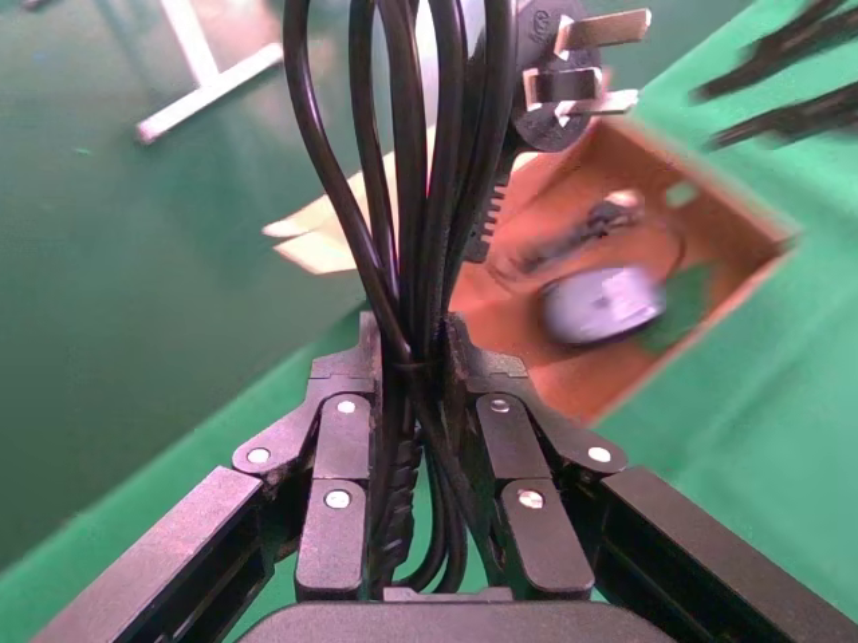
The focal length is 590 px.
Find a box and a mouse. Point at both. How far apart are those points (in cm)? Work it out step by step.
Box: at (620, 160), depth ~ 51.8 cm
Mouse: at (603, 302), depth ~ 44.8 cm
Difference in the image plane ~ 13.7 cm
Depth difference = 51.8 - 44.8 = 7.0 cm
Total distance = sqrt(difference in the image plane**2 + depth difference**2) = sqrt(13.7**2 + 7.0**2) = 15.4 cm
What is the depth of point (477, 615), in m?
0.071
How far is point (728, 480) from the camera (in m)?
0.428
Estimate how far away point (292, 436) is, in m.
0.112
